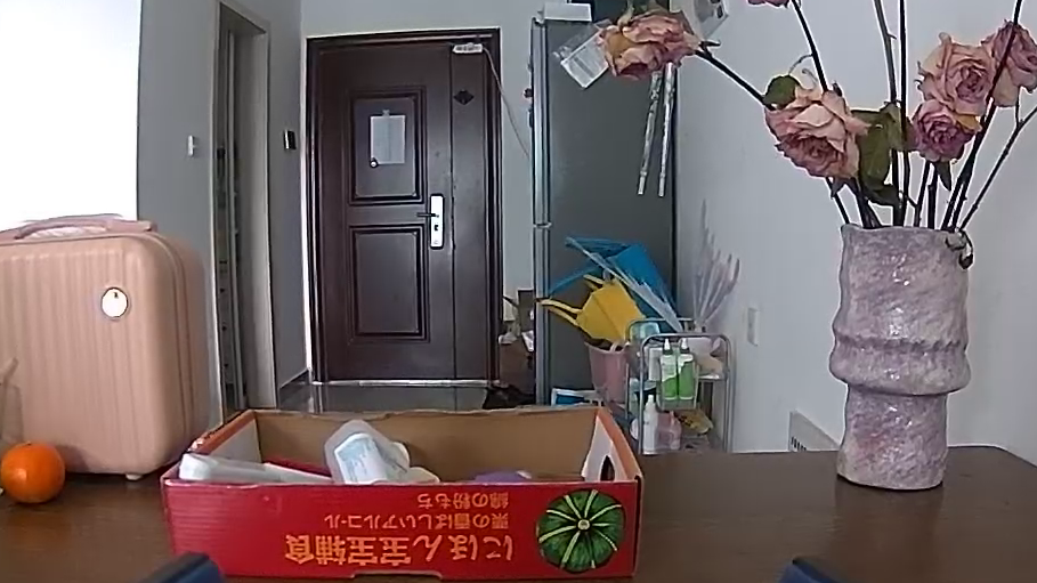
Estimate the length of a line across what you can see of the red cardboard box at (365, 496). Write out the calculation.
True size ≈ 32.9 cm
Opposite edges: (162, 499), (641, 492)
Size in pixels = √((641 − 162)² + (499 − 492)²) = 479 px
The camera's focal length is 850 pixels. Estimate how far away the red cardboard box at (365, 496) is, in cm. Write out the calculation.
Depth = focal length × true size / size in pixels = 850 × 32.9 / 479 = 58.4 cm
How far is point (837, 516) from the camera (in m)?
0.672
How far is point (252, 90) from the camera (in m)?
4.242
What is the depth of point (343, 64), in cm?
490.0
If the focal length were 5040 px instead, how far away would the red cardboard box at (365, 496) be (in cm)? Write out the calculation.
Depth = focal length × true size / size in pixels = 5040 × 32.9 / 479 = 346.2 cm
